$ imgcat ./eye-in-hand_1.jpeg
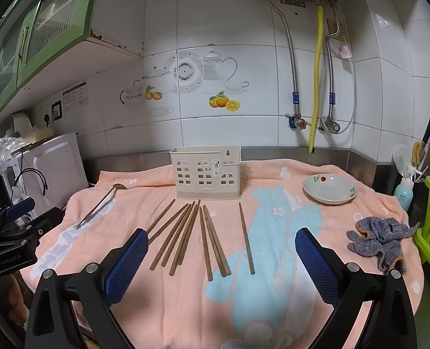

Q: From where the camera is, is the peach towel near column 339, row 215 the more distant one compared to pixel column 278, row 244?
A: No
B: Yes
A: B
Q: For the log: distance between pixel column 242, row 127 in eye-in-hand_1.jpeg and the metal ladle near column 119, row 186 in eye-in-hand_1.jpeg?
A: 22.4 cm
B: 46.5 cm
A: B
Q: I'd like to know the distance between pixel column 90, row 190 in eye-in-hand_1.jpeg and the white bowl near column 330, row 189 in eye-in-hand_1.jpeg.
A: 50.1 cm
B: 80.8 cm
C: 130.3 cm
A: B
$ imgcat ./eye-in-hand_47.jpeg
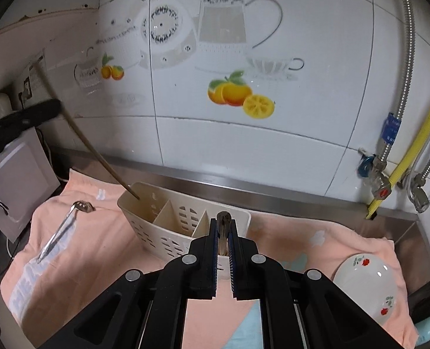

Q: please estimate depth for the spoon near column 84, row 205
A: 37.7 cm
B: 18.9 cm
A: A
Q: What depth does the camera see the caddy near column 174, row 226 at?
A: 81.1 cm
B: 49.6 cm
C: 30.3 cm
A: C
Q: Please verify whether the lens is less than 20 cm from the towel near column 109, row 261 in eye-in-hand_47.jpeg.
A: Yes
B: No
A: B
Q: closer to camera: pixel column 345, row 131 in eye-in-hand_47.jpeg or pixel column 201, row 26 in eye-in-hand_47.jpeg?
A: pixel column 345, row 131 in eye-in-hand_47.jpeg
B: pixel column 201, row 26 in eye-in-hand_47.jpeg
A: B
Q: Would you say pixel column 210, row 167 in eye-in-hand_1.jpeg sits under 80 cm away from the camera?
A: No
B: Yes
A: B
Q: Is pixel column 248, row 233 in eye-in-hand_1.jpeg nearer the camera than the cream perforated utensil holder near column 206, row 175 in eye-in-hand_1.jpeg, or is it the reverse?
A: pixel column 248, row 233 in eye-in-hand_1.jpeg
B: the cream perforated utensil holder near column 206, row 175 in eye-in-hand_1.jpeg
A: A
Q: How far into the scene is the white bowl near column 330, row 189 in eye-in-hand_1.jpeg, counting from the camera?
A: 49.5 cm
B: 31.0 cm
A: A
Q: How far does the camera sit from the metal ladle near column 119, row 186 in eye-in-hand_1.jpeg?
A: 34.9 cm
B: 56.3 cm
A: B
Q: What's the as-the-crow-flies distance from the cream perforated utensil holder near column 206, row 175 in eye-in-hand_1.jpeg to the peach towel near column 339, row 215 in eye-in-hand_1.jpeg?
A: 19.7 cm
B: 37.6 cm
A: B
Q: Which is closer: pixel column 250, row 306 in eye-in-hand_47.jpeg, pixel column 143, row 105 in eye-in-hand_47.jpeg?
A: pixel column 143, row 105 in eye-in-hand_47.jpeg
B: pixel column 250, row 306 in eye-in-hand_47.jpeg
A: B
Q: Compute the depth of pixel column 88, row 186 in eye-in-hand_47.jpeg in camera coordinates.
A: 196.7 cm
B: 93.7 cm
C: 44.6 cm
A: C
